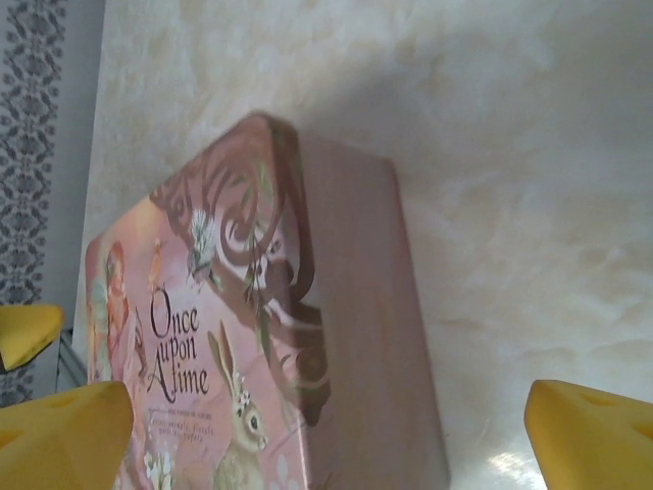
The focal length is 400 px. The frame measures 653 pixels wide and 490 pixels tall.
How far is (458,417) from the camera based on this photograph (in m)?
0.184

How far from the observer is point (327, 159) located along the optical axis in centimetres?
17.2

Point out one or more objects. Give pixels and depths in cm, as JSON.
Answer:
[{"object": "tin", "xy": [255, 337], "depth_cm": 15.0}]

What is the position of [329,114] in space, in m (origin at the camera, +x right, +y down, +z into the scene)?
(0.001, -0.084, 0.251)

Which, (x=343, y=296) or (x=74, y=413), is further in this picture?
(x=343, y=296)

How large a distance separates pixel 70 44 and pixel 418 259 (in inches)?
27.48

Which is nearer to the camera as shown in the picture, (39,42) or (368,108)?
(368,108)

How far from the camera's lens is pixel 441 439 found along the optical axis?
0.187 m

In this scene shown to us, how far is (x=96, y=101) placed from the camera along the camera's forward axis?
23.72 inches

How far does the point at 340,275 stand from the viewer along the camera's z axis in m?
0.160

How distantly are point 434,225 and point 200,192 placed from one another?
113 mm

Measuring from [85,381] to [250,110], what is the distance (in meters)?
0.500

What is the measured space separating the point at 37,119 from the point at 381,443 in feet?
2.339

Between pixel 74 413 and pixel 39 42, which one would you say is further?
pixel 39 42

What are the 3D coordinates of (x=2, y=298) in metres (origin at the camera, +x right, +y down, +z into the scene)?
(-0.511, 0.078, 0.626)

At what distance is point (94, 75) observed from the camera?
0.650 m

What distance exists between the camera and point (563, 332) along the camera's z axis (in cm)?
15.5

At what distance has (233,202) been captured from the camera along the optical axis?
0.545 ft
